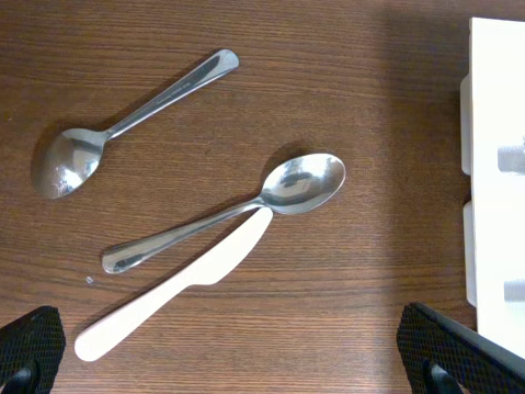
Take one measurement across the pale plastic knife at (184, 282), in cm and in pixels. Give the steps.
Physical span ≈ 17.1 cm
Edge pixels: (77, 356), (267, 225)
Span in the image = √((267 - 77)² + (356 - 225)²) = 231 px
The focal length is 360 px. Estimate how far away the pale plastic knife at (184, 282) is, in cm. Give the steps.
Distance = focal length × physical span / span in the image = 360 × 17.1 / 231 = 26.6 cm
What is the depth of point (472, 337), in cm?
7.2
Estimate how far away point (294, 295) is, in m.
0.273
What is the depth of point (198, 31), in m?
0.293
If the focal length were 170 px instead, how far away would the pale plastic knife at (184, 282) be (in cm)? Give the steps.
Distance = focal length × physical span / span in the image = 170 × 17.1 / 231 = 12.6 cm
